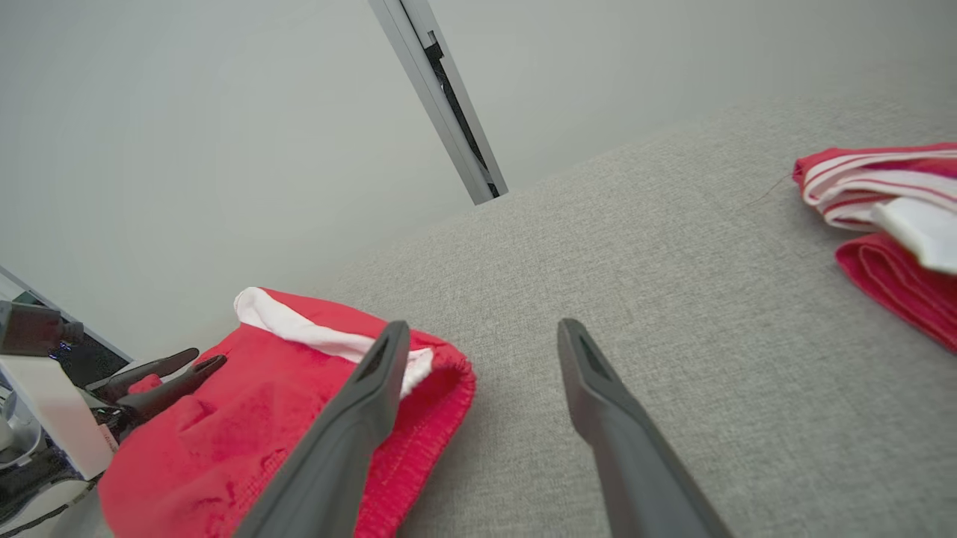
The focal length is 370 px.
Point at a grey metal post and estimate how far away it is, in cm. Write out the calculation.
Position in the image: (448, 105)
Edge pixels: (422, 104), (462, 83)
Size in pixels = √((462 − 422)² + (104 − 83)²) = 45 px
Actual size ≈ 6.5 cm
Depth = focal length × actual size / size in pixels = 370 × 6.5 / 45 = 53.4 cm
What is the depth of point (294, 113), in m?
0.535
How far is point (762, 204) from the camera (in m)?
0.183
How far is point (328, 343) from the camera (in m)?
0.207
